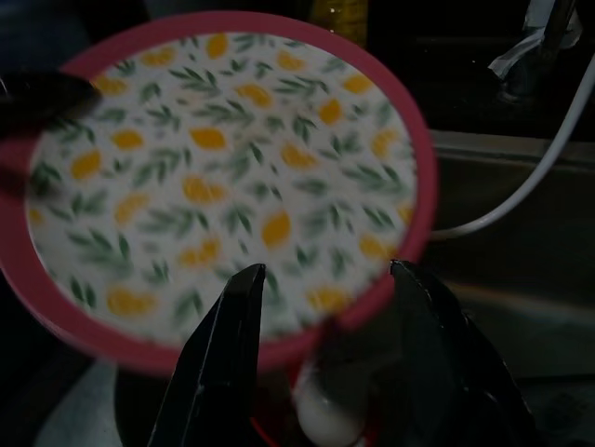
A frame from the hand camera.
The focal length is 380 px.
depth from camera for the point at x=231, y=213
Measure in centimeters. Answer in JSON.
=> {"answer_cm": 19.2}
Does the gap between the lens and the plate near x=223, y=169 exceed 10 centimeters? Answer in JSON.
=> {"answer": true}
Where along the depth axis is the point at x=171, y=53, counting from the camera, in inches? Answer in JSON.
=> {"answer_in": 9.7}
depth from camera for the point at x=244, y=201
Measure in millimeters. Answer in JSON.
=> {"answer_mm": 196}
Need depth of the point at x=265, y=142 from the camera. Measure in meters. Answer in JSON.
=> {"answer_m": 0.217}
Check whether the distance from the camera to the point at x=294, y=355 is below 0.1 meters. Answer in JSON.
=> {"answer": false}
